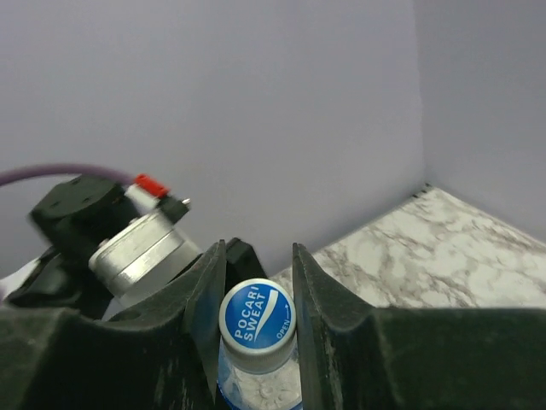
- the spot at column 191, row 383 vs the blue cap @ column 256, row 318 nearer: spot at column 191, row 383
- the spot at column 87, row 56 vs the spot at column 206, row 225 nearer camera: spot at column 87, row 56
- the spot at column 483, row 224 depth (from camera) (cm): 77
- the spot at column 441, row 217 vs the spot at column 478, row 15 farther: spot at column 441, row 217
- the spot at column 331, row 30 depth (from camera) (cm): 64
